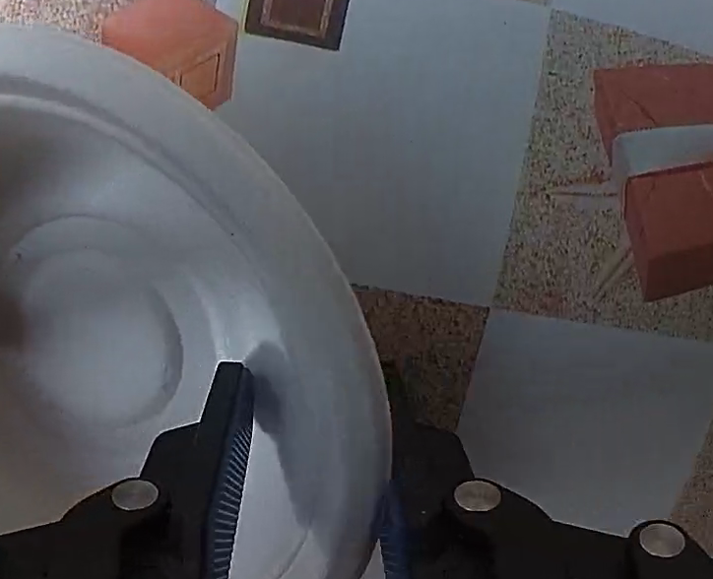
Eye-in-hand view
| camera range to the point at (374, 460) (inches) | 3.7 |
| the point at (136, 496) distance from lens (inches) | 3.0 |
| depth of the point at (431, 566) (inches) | 2.9 |
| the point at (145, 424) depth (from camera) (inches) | 5.9 |
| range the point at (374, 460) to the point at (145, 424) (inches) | 3.1 |
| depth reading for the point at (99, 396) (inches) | 5.8 |
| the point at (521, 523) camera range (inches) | 3.0 |
